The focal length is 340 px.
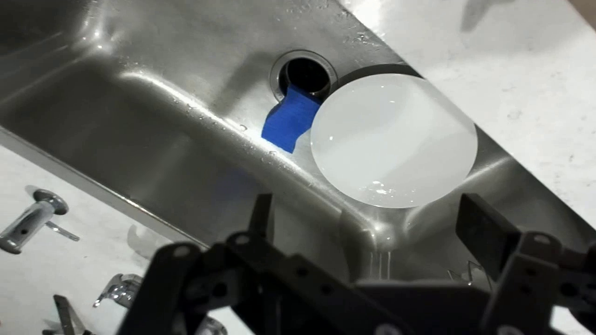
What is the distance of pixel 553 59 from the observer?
0.245 meters

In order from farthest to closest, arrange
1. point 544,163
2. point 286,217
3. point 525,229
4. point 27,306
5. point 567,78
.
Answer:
point 27,306, point 286,217, point 525,229, point 544,163, point 567,78

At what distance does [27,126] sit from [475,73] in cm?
55.1

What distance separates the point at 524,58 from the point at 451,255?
401 millimetres

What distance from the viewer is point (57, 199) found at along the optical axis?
499 mm

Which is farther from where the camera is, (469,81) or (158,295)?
(469,81)

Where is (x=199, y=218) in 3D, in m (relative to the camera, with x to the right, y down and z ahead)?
(-0.163, 0.081, 0.549)

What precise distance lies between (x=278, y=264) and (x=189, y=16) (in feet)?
1.776

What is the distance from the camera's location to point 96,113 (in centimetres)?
54.2

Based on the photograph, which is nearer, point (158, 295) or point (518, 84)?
point (158, 295)

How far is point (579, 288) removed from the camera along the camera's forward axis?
11.2 cm

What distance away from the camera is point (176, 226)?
521 mm

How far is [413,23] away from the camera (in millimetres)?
248

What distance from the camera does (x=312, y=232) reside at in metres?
0.663

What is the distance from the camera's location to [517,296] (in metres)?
0.082

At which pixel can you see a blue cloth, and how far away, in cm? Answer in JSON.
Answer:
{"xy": [291, 118], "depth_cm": 59.5}

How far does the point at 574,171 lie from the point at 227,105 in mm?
509

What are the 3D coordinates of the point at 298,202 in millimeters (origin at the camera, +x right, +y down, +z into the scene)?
(-5, 66, 670)
